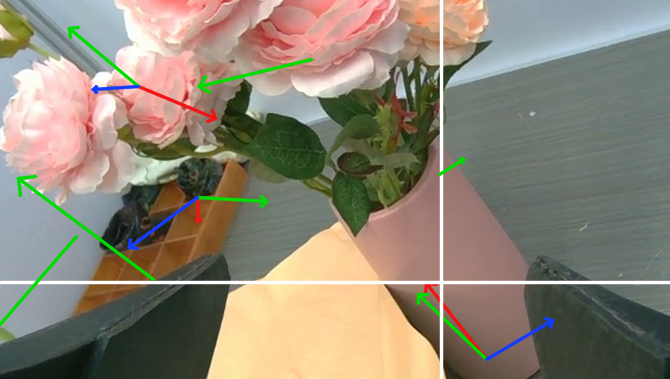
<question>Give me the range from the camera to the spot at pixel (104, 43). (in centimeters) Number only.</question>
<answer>100.5</answer>
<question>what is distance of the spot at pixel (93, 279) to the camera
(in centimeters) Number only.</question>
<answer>97.0</answer>
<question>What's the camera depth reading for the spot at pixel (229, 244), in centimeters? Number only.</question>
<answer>89.1</answer>
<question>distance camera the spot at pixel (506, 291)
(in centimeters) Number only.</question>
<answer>40.4</answer>
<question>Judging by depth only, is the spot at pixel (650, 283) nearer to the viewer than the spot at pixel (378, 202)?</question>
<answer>no</answer>
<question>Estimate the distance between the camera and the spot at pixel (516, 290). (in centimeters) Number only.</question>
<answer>41.5</answer>
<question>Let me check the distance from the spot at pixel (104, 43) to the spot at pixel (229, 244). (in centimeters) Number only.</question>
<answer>45.6</answer>
